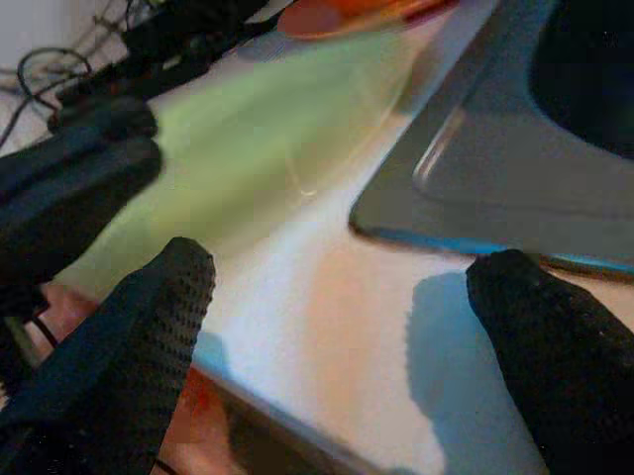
Pixel column 375, row 211 lies at roughly 0.15m from the camera.
The distance separating pixel column 49, row 198 and pixel column 375, row 211 is roughly 0.10m.
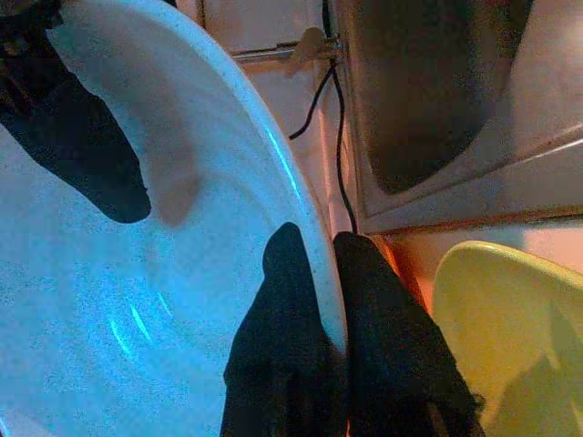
Pixel column 120, row 239 lies at roughly 0.15m from the camera.
The distance separating pixel column 109, row 134 and pixel column 131, row 116 is roughly 0.01m.
